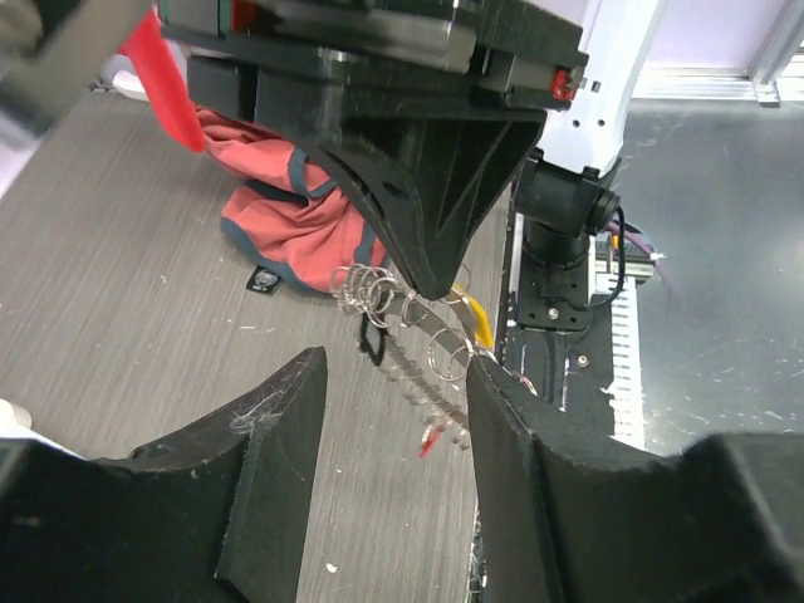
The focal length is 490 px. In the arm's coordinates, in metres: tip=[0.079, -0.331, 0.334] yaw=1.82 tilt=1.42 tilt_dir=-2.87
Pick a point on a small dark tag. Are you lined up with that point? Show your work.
Small dark tag: at (264, 282)
Going straight down, the gripper lands at: (446, 513)
Error right in the picture ~ -0.197 m
Error up in the picture ~ 0.246 m
Picture right, in the arm's axes = (cos(yaw), sin(yaw)) = (cos(1.82), sin(1.82)) = (-0.247, 0.969)
Picture up, in the arm's axes = (-sin(yaw), cos(yaw)) = (-0.969, -0.247)
Move = error right * picture right + error up * picture up = -0.197 * (-0.247, 0.969) + 0.246 * (-0.969, -0.247) = (-0.190, -0.252) m
Target = tip + move = (0.079, -0.331) + (-0.190, -0.252) = (-0.111, -0.583) m
Length of the move = sqrt((-0.190)**2 + (-0.252)**2) = 0.316 m
Lined up (within 0.02 m)? 0.316 >= 0.02, so no
